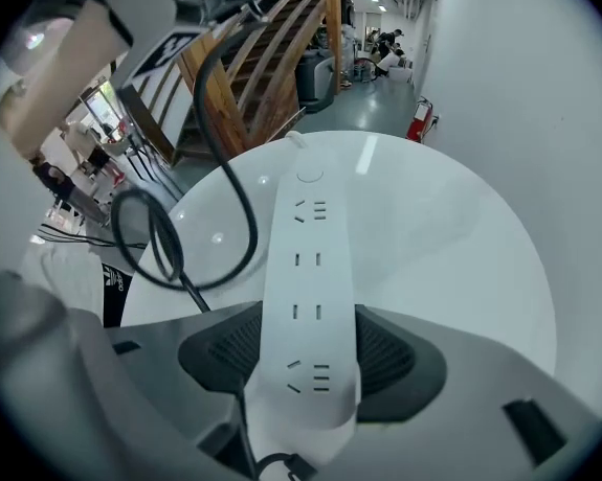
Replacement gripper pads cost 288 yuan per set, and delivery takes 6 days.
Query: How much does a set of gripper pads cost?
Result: A set of gripper pads costs 288 yuan.
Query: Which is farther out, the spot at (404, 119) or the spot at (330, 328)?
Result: The spot at (404, 119)
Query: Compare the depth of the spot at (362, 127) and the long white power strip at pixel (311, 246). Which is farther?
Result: The spot at (362, 127)
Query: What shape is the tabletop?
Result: The tabletop is round.
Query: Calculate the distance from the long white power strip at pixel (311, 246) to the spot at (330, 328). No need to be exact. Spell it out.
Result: Five centimetres
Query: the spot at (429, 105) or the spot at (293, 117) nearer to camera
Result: The spot at (429, 105)
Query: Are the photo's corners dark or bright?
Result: The corners are dark, as the lens leaves a black vignette around the image.
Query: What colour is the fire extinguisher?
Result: The fire extinguisher is red.
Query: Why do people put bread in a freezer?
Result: Freezing bread keeps it from going stale or mouldy for longer.
